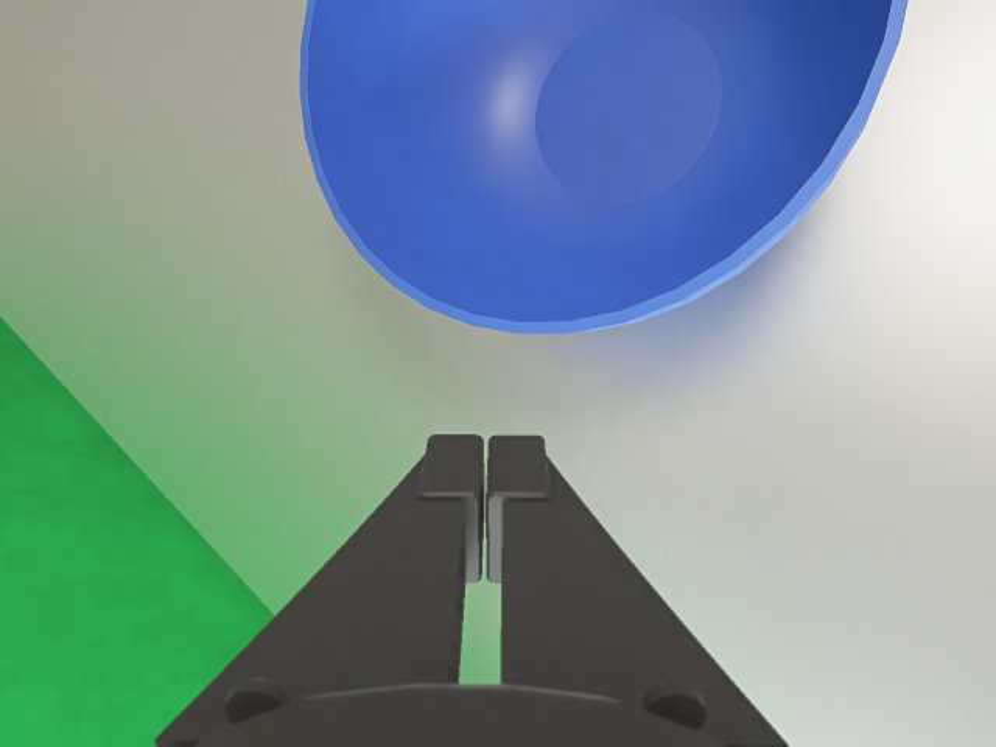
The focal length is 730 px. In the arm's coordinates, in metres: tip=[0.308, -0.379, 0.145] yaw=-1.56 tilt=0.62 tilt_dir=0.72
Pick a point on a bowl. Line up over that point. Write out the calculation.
Bowl: pixel (581, 143)
Where the gripper would land, going straight down: (656, 434)
Offset right in the picture ≈ -0.025 m
Offset up in the picture ≈ 0.099 m
Picture right, in the arm's axes = (cos(yaw), sin(yaw)) = (cos(-1.56), sin(-1.56)) = (0.011, -1.000)
Picture up, in the arm's axes = (-sin(yaw), cos(yaw)) = (1.000, 0.011)
Move = offset right × picture right + offset up × picture up = -0.025 × (0.011, -1.000) + 0.099 × (1.000, 0.011) = (0.099, 0.026) m
Target = tip + move = (0.308, -0.379) + (0.099, 0.026) = (0.407, -0.353) m
Length of the move = √(0.099² + 0.026²) = 0.102 m
Already lined up (within 0.02 m)? 0.102 ≥ 0.02, so no
